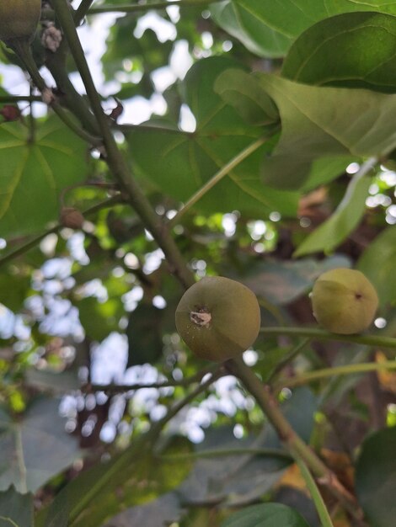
How far off is the large green leaf at (208,153) from whoever took this picture?
(A) 0.238 meters (B) 0.440 meters
B

